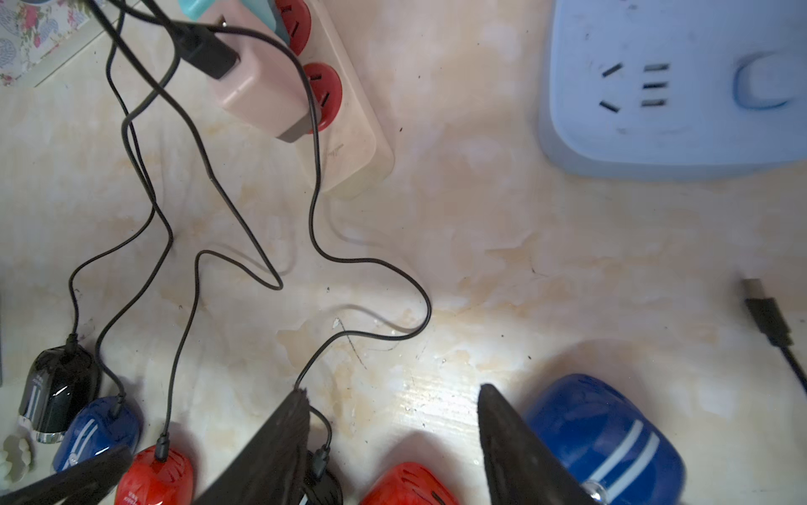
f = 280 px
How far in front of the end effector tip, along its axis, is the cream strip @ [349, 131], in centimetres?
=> Approx. 10.0 centimetres.
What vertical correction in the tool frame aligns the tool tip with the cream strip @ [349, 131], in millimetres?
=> Up by 70 millimetres.
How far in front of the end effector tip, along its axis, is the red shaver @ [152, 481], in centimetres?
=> Approx. 4.7 centimetres.
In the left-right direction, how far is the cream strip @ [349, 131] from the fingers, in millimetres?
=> Left by 25 millimetres.
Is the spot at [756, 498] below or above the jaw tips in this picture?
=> Below.
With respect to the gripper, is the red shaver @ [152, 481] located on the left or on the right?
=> Left.
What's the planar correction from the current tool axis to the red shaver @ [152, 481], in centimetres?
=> Left by 17.4 centimetres / down by 14.7 centimetres.
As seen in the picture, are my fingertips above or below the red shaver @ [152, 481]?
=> Above.
